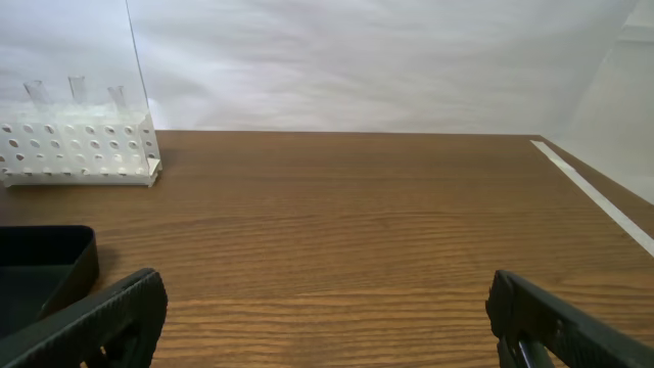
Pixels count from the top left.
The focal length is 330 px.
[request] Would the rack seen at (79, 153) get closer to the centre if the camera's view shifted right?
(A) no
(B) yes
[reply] (A) no
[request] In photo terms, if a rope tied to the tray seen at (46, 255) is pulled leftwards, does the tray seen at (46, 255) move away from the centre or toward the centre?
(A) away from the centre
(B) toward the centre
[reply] (A) away from the centre
